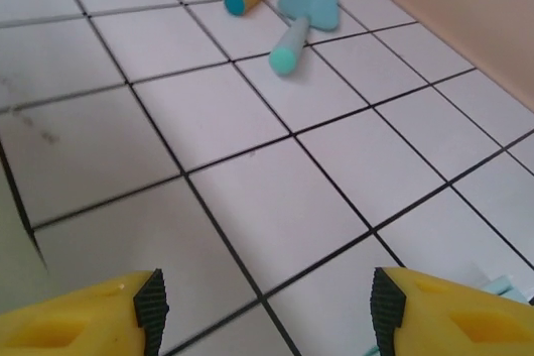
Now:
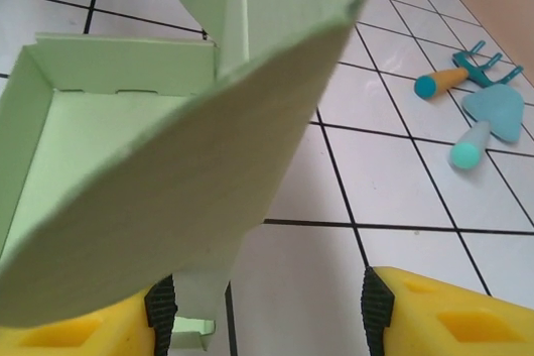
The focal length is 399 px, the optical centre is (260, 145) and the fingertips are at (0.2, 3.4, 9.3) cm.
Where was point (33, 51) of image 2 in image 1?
out of view
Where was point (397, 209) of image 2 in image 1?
[227, 138]
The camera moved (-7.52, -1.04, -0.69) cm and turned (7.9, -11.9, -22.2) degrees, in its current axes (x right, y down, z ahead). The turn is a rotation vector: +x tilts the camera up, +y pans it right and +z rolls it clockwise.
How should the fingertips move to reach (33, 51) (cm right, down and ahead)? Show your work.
Same point in image 1: out of view, so can't triangulate
Depth by eye: about 21.9 cm
Right of the camera = (x - centre x) * depth / focal length = (33 - 260) * 21.9 / 399 = -12.5 cm
Down from the camera = (y - centre y) * depth / focal length = (51 - 145) * 21.9 / 399 = -5.2 cm
From the fingertips = (right, down, depth) - fingertips = (-12.5, -5.2, 21.9) - (0.2, 3.4, 9.3) = (-12.7, -8.6, 12.6) cm
Between the fingers? no
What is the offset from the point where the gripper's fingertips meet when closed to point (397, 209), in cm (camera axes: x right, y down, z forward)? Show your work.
Same point in image 1: (227, 138)
Lens distortion: small
Corrected for the turn = (227, 138) rotated by (-7.9, 11.9, 22.2) degrees = (303, 196)
Shift in x = 303 - 397 = -94 px
Pixels from centre = 303 - 260 = 43 px
Depth = (focal length * move right - pixels from centre * move ahead) / shift = (399 * (-7.52) - 43 * (-0.69)) / (-94) = (-3000.48 - (-29.67)) / (-94) = -2970.81 / (-94) = 31.6 cm
Right of the camera = (x - centre x) * depth / focal length = (397 - 260) * 31.6 / 399 = 10.9 cm
Down from the camera = (y - centre y) * depth / focal length = (209 - 145) * 31.6 / 399 = 5.1 cm
From the fingertips = (right, down, depth) - fingertips = (10.9, 5.1, 31.6) - (0.2, 3.4, 9.3) = (10.7, 1.7, 22.3) cm
Between the fingers? no
